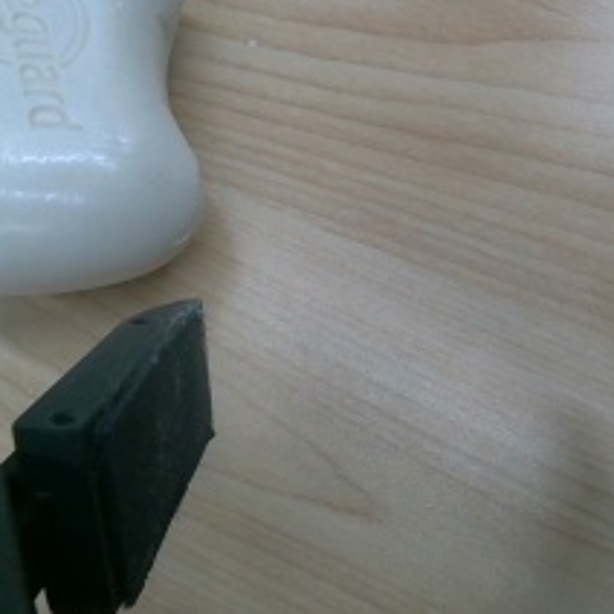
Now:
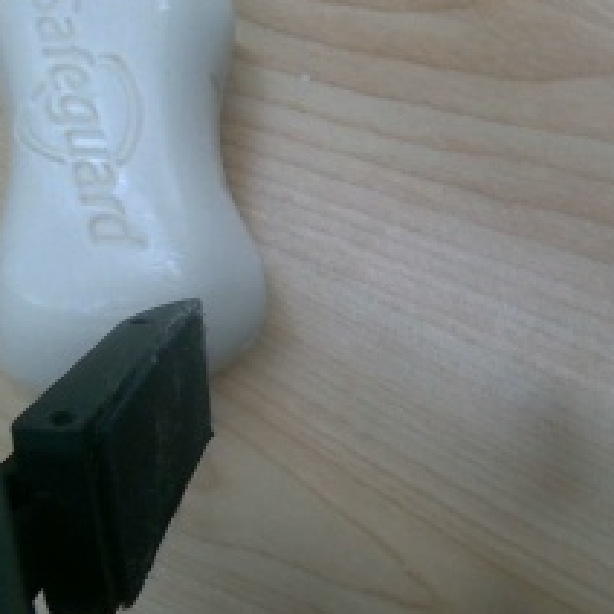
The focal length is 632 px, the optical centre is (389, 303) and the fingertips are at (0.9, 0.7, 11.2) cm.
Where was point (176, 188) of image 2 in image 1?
[116, 89]
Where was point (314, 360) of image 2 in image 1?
[253, 279]
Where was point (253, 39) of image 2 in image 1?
[204, 12]
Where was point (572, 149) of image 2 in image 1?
[500, 97]
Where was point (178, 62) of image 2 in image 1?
out of view
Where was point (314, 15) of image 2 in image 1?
out of view
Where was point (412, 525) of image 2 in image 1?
[348, 430]
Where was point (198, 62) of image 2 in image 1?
[147, 1]
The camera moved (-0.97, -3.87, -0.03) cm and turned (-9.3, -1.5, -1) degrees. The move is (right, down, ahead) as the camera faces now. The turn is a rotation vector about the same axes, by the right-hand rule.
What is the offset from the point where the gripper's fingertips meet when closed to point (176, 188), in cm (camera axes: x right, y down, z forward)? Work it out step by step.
Same point in image 1: (116, 89)
Lens distortion: small
Corrected for the turn = (116, 89) rotated by (9.3, 1.5, 1) degrees = (121, -35)
Parallax in y = -35 − 188 = -223 px
Pixels from centre = -35 − 303 = -338 px
Depth = (focal length × move down − pixels from centre × move ahead) ÷ parallax = (632 × (-3.87) − (-338) × (-0.03)) ÷ (-223) = (-2445.84 − 10.14) ÷ (-223) = -2455.98 ÷ (-223) = 11.0 cm
Right of the camera = (x − centre x) × depth ÷ focal length = (176 − 389) × 11.0 ÷ 632 = -3.7 cm
Down from the camera = (y − centre y) × depth ÷ focal length = (188 − 303) × 11.0 ÷ 632 = -2.0 cm
From the fingertips = (right, down, depth) − fingertips = (-3.7, -2.0, 11.0) − (0.9, 0.7, 11.2) = (-4.6, -2.7, -0.2) cm
Between the fingers? no
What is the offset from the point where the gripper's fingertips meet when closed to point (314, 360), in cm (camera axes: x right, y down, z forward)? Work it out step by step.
Same point in image 1: (253, 279)
Lens distortion: small
Corrected for the turn = (253, 279) rotated by (9.3, 1.5, 1) degrees = (269, 173)
Parallax in y = 173 − 360 = -187 px
Pixels from centre = 173 − 303 = -130 px
Depth = (focal length × move down − pixels from centre × move ahead) ÷ parallax = (632 × (-3.87) − (-130) × (-0.03)) ÷ (-187) = (-2445.84 − 3.9) ÷ (-187) = -2449.74 ÷ (-187) = 13.1 cm
Right of the camera = (x − centre x) × depth ÷ focal length = (314 − 389) × 13.1 ÷ 632 = -1.6 cm
Down from the camera = (y − centre y) × depth ÷ focal length = (360 − 303) × 13.1 ÷ 632 = 1.2 cm
From the fingertips = (right, down, depth) − fingertips = (-1.6, 1.2, 13.1) − (0.9, 0.7, 11.2) = (-2.5, 0.5, 1.9) cm
Between the fingers? no
